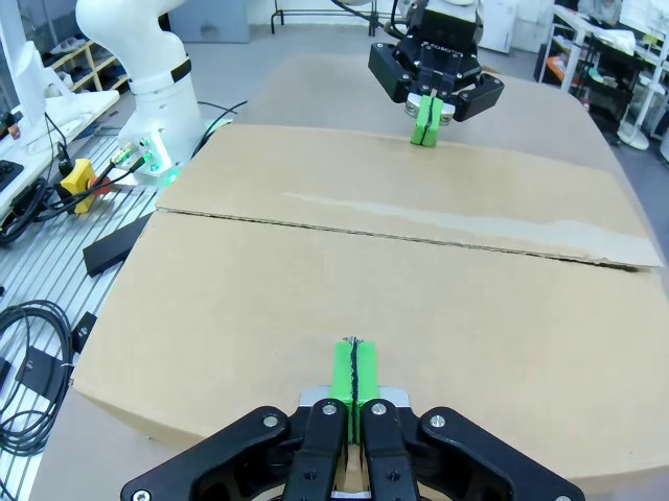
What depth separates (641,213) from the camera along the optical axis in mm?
386

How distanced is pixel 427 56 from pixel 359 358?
27.6 cm

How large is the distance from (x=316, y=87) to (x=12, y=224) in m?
0.63

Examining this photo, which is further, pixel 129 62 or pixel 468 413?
pixel 129 62

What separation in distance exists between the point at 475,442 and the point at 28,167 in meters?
0.94

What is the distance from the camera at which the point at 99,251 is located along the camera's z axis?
52.9 cm

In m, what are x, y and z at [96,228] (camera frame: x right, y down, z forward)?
(-0.426, -0.056, 0.586)

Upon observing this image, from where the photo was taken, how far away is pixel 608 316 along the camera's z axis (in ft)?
0.55

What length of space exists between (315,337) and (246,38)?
12.402 feet

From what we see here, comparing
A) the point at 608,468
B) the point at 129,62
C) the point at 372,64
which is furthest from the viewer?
the point at 129,62

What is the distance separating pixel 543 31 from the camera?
9.971ft

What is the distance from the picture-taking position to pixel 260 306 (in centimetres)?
18.0

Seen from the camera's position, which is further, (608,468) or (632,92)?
(632,92)

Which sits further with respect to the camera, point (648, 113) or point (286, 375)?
point (648, 113)

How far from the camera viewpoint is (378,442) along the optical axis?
88 mm

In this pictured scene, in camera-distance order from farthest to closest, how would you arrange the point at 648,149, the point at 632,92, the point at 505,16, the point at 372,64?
the point at 505,16 → the point at 648,149 → the point at 632,92 → the point at 372,64

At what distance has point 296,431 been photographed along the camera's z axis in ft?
0.31

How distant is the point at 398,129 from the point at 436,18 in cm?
21.4

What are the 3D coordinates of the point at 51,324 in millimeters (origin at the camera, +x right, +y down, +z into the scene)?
(-405, 93, 431)

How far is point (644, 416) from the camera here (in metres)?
0.13

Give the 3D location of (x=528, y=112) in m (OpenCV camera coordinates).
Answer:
(0.319, -0.243, 0.539)

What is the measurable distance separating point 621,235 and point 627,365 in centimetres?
10.2

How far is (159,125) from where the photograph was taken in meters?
0.59
